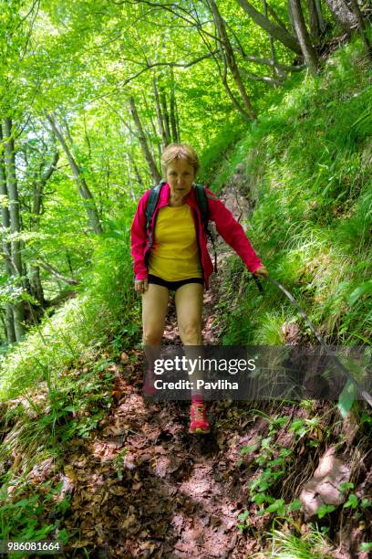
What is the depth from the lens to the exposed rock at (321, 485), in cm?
187.5
